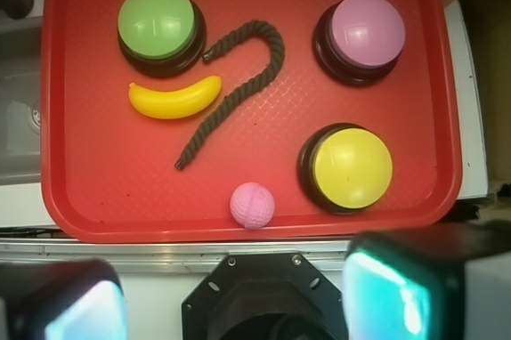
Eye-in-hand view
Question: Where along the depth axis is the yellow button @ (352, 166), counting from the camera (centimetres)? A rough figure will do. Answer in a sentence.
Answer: From the lens, the yellow button @ (352, 166) is about 25 centimetres away.

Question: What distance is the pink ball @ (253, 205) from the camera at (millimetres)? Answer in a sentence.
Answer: The estimated depth of the pink ball @ (253, 205) from the camera is 258 millimetres.

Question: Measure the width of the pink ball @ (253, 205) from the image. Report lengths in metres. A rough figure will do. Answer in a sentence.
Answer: Measured across, the pink ball @ (253, 205) comes to 0.04 metres.

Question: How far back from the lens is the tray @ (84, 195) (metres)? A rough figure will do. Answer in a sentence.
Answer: Measured from the camera, the tray @ (84, 195) is 0.29 metres away.

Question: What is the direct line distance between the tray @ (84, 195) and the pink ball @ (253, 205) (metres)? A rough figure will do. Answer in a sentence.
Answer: A straight line from the tray @ (84, 195) to the pink ball @ (253, 205) would be 0.17 metres long.

